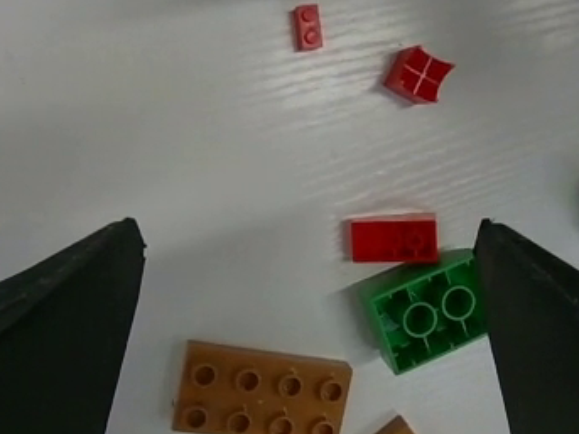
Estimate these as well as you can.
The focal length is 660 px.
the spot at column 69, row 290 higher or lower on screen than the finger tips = lower
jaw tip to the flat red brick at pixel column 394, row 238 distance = 11 cm
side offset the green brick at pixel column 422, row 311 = 4 cm to the right
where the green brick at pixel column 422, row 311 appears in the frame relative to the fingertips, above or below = below
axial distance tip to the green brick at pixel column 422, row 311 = 3 cm
